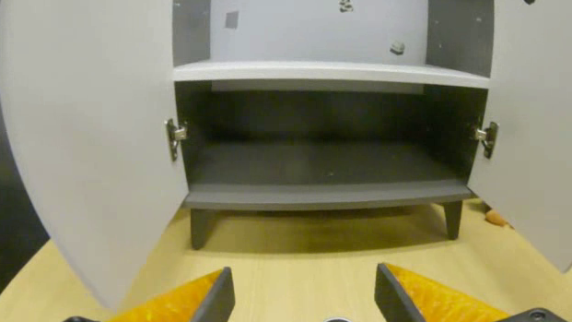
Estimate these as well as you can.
**Question:** Find the worktop. Give the pixel, then the depth in inches.
**Answer:** [309, 258], 18 inches

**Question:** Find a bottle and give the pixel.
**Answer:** Not in this picture.

